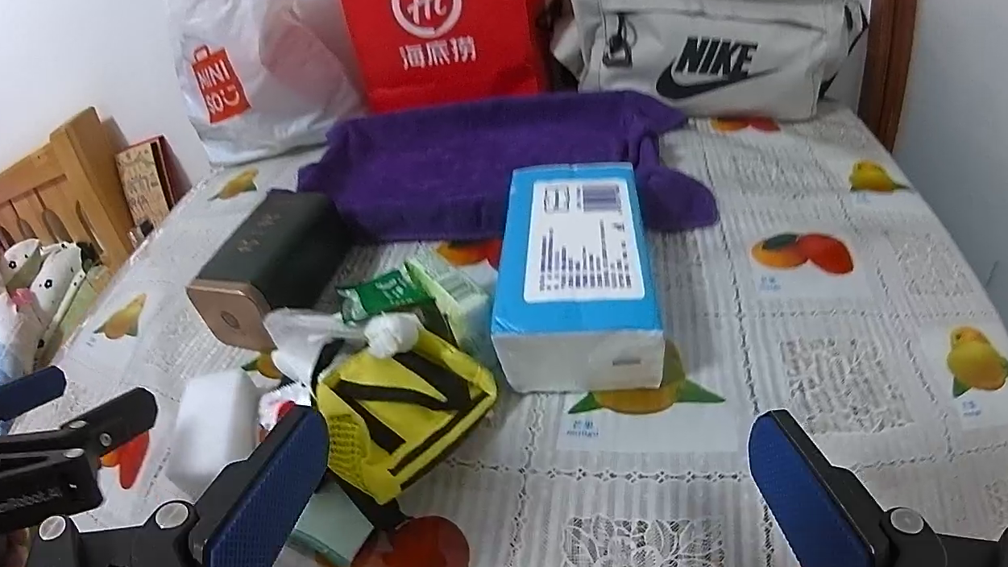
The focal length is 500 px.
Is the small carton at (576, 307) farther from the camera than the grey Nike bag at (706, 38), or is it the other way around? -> The grey Nike bag.
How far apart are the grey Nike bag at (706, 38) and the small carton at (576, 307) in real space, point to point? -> 38 cm.
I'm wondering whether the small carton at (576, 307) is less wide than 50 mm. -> No.
